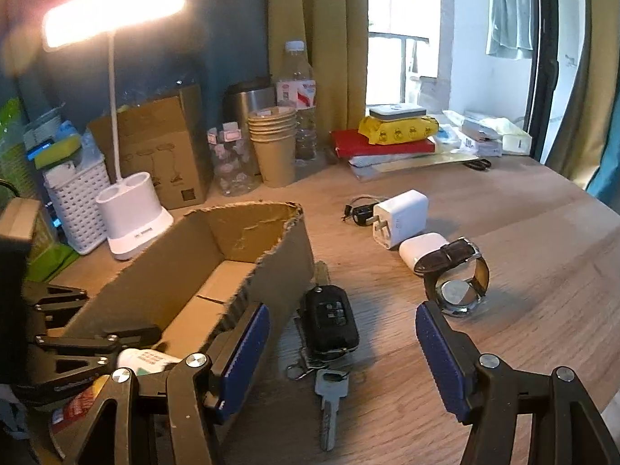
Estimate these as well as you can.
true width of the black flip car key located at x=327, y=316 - 4 cm
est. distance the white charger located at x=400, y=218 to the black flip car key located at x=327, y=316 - 13 cm
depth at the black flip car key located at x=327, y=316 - 21 cm
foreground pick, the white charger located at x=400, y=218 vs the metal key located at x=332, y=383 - The metal key
